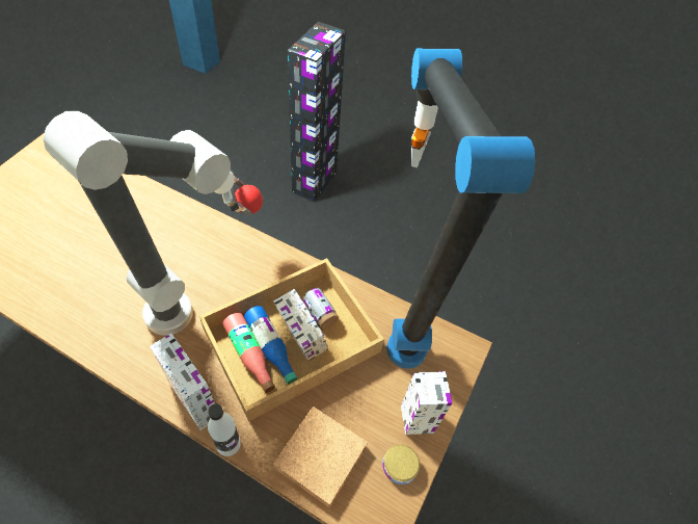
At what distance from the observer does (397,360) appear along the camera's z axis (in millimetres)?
1409

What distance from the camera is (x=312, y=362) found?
1.42 m

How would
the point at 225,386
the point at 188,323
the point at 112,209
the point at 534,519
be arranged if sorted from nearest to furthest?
1. the point at 112,209
2. the point at 225,386
3. the point at 188,323
4. the point at 534,519

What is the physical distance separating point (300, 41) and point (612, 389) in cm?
193.7

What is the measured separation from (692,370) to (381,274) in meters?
1.37

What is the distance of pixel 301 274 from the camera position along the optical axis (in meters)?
1.51

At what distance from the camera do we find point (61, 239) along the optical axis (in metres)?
1.60

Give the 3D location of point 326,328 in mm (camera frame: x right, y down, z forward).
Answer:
(-63, 185, 1470)

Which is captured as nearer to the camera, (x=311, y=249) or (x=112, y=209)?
(x=112, y=209)

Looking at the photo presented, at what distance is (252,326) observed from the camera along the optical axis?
4.637ft

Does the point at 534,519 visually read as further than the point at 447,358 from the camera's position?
Yes

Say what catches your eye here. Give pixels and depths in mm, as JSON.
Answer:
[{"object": "box", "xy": [184, 378], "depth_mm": 1143}, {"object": "jar", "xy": [320, 308], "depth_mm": 1447}]

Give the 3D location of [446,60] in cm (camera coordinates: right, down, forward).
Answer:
(19.5, -40.6, 108.2)

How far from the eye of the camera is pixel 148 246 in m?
1.18

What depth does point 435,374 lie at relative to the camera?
47.34 inches

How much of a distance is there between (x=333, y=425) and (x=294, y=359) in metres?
0.22

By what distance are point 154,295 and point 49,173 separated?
0.84m

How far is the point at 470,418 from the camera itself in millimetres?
2154
